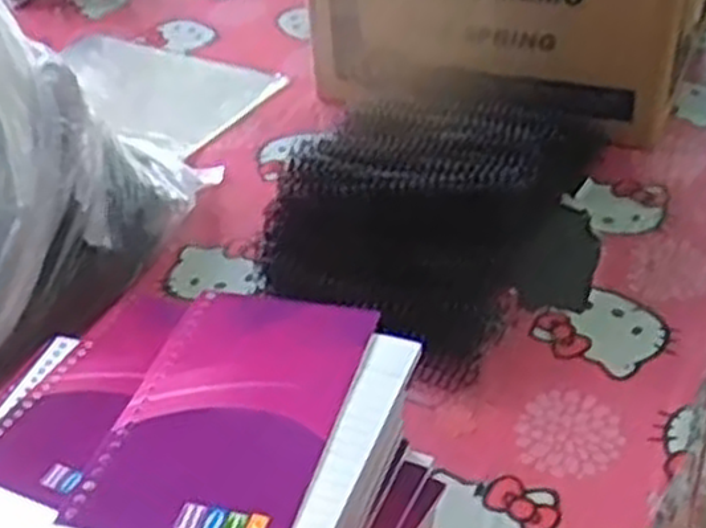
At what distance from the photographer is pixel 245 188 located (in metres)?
0.814

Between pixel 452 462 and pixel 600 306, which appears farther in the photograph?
pixel 600 306

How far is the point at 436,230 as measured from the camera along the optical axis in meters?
0.634

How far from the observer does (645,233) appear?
0.714 m

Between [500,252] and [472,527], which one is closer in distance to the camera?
[472,527]

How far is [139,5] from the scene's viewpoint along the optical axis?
1123 mm

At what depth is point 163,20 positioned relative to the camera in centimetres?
112.2

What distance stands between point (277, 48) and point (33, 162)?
507 mm

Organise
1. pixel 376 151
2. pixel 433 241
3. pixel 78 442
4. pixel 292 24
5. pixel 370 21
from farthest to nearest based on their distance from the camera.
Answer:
pixel 292 24, pixel 370 21, pixel 376 151, pixel 433 241, pixel 78 442

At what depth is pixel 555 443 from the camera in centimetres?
55.5

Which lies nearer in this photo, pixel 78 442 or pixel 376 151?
pixel 78 442

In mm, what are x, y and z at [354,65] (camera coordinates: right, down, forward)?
(1, -176, 886)

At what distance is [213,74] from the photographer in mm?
996

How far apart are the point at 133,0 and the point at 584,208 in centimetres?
62.4

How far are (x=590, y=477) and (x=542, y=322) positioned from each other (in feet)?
0.430

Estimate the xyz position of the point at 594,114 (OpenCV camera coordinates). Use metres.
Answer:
(0.189, -0.117, 0.781)

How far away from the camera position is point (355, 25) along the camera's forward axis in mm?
861

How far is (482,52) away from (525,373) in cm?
33.3

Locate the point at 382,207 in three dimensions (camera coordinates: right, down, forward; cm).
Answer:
(1.9, -3.7, 64.5)

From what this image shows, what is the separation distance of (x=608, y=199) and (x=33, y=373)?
1.484 feet

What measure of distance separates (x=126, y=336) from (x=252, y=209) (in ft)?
1.031

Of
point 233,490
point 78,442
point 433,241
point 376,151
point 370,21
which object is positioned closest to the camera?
point 233,490

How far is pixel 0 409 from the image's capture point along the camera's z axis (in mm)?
448
